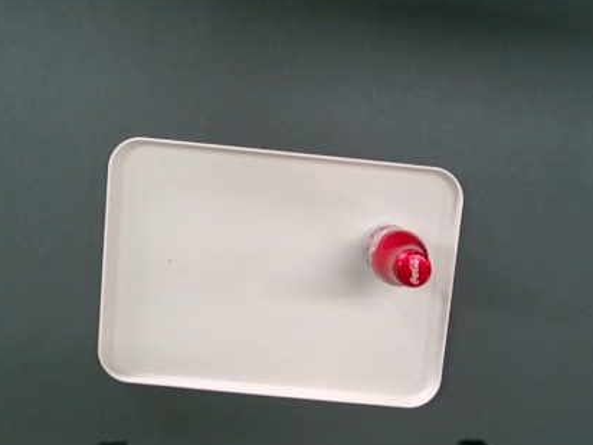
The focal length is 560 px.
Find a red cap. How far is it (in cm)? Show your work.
Pixel: (412, 265)
Edges: (399, 255), (425, 282)
Size in the image = sqrt((425 - 399)^2 + (282 - 255)^2) = 37 px
Physical size: about 3.1 cm
Depth = focal length * physical size / size in the image = 560 * 3.1 / 37 = 46.9 cm
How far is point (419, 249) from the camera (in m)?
0.472
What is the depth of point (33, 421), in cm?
60.3
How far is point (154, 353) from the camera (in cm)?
60.1
